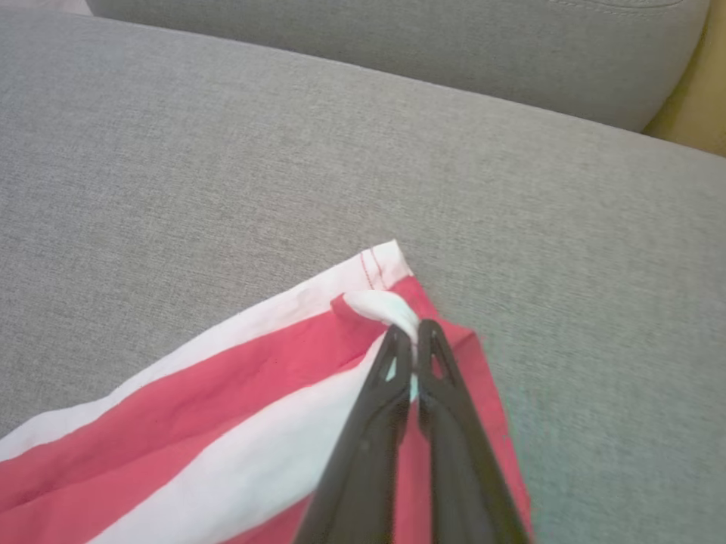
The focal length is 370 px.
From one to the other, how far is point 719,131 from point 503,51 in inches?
7.56

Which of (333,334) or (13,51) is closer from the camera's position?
(333,334)

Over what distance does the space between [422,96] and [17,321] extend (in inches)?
8.84

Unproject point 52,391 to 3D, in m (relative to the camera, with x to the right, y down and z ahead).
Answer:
(-0.136, 0.053, 0.173)

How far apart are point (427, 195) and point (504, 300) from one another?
6.2cm

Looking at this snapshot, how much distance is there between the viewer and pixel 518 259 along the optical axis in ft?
0.545

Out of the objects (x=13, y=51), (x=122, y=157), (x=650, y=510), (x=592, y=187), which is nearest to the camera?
(x=650, y=510)

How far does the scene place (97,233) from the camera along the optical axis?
0.192 m

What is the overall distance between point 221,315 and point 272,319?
26 millimetres

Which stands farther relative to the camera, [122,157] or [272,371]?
[122,157]

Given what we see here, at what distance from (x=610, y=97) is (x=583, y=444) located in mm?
299

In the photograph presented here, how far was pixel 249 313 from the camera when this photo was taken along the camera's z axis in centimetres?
16.6

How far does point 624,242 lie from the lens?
0.165 metres

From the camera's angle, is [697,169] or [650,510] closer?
[650,510]

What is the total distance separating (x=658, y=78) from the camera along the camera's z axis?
11.42 inches

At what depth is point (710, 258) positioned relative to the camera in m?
0.159

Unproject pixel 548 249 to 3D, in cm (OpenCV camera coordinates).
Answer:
(8.7, -1.1, 16.6)

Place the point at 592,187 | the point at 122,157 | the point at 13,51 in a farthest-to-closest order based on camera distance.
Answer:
the point at 13,51 > the point at 122,157 > the point at 592,187

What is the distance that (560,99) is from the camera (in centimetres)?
30.9

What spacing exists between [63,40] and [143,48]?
5.3cm

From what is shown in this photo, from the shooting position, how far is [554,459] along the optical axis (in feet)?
0.459

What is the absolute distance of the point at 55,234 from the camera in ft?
0.637

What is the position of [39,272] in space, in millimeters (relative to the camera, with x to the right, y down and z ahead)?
(-151, 1, 189)
